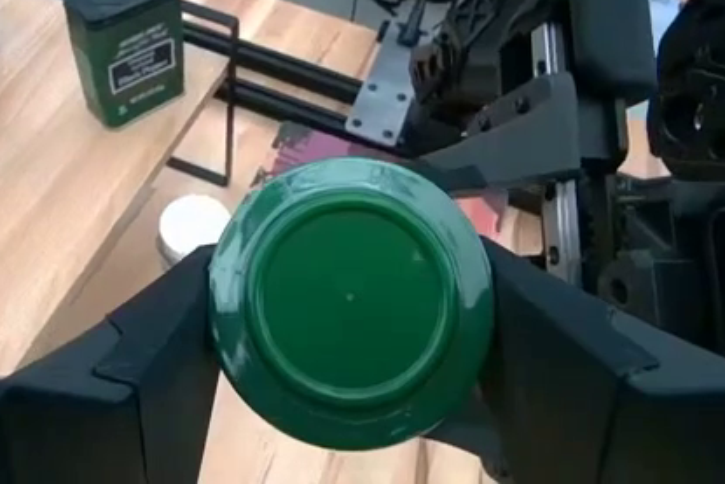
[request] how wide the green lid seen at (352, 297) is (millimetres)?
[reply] 42 mm
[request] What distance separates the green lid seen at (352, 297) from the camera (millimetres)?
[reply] 85 mm
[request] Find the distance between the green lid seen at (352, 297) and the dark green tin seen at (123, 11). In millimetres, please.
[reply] 248 mm
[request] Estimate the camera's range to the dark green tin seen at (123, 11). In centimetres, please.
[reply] 29.0 cm
